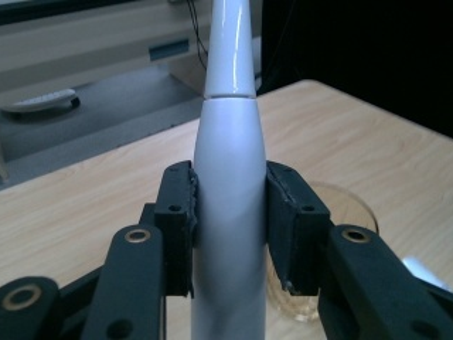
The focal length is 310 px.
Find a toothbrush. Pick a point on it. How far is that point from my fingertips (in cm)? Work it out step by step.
Where the fingertips would meet: pixel (221, 190), depth: about 11.4 cm
Toothbrush: pixel (228, 142), depth: about 9.2 cm
Forward = object depth - fingertip depth = 9.2 - 11.4 = -2.2 cm
Right of the fingertips: about 0.0 cm
Down from the fingertips: about -1.6 cm
Total distance = sqrt(forward^2 + right^2 + down^2) = sqrt((-2.2)^2 + 0.0^2 + (-1.6)^2) = 2.7 cm
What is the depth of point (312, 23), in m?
1.316
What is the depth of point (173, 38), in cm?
140.4
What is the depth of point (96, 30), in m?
1.216
